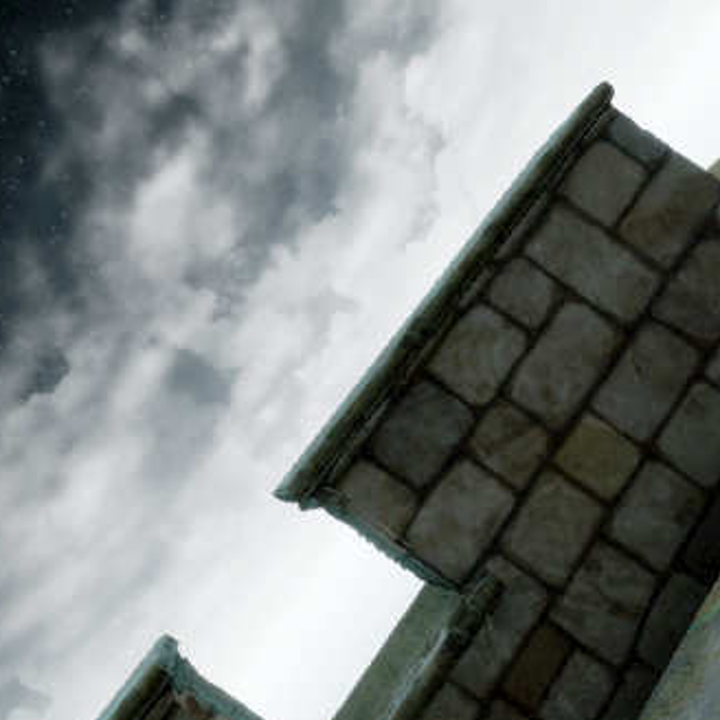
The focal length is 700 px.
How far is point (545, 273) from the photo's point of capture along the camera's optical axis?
10.2 feet

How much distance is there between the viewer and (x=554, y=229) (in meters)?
3.16

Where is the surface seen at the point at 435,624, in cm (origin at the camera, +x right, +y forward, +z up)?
(32, 275, -108)

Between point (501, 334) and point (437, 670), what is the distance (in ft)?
4.58

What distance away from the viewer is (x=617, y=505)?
110 inches

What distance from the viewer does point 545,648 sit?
8.49 feet

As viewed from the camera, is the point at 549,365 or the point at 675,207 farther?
the point at 675,207

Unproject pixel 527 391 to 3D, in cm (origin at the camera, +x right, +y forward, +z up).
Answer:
(72, 291, -14)

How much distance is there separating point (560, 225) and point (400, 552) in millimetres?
1611

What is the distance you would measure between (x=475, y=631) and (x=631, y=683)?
659 mm

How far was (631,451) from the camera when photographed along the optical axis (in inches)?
113

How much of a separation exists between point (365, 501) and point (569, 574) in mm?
868

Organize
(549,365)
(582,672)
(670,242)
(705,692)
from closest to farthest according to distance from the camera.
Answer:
(705,692) → (582,672) → (549,365) → (670,242)

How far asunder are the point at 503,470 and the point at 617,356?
74cm

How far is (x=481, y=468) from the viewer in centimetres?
280

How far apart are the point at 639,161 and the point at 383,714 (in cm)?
269

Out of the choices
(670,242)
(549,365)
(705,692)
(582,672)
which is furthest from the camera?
(670,242)

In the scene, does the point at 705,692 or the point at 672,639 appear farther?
the point at 672,639

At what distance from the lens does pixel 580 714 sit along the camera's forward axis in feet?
8.25

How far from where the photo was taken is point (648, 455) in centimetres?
287

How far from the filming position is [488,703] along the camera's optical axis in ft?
8.24

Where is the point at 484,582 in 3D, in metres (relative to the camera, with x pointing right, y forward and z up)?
(0.49, 2.64, -0.87)

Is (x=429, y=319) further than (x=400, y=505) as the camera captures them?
Yes
